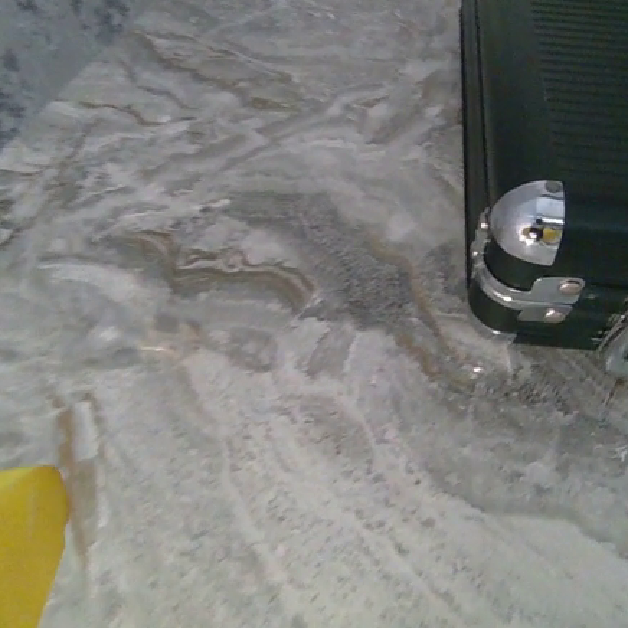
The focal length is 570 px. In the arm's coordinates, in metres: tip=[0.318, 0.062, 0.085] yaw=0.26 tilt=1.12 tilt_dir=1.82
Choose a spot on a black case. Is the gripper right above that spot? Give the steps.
Black case: pixel (627, 62)
Spot straight below the gripper: (340, 583)
Error right in the image ≈ 0.088 m
Error up in the image ≈ 0.134 m
Image right, in the arm's axes = (cos(yaw), sin(yaw)) = (cos(0.26), sin(0.26)) = (0.966, 0.257)
Image up, in the arm's axes = (-sin(yaw), cos(yaw)) = (-0.257, 0.966)
Move = error right * image right + error up * image up = 0.088 * (0.966, 0.257) + 0.134 * (-0.257, 0.966) = (0.051, 0.152) m
New position = tip + move = (0.318, 0.062) + (0.051, 0.152) = (0.369, 0.214) m
Distance to move = sqrt(0.051^2 + 0.152^2) = 0.160 m
Lined up (within 0.02 m)? 0.160 >= 0.02, so no
